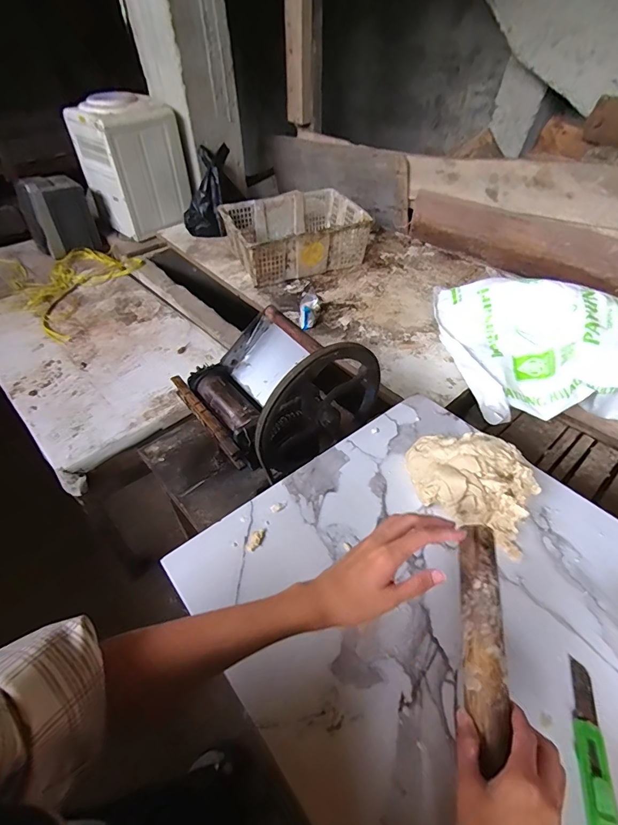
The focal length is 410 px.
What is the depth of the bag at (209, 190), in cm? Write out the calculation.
Opposite edges: (203, 145), (197, 237)
Physical size ≈ 36.9 cm
Apparent size = √((203 − 197)² + (237 − 145)²) = 92 px
Distance = focal length × physical size / apparent size = 410 × 36.9 / 92 = 164.4 cm
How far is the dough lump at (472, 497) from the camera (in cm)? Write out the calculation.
Opposite edges: (411, 446), (528, 515)
Physical size ≈ 18.4 cm
Apparent size = √((528 − 411)² + (515 − 446)²) = 136 px
Distance = focal length × physical size / apparent size = 410 × 18.4 / 136 = 55.5 cm
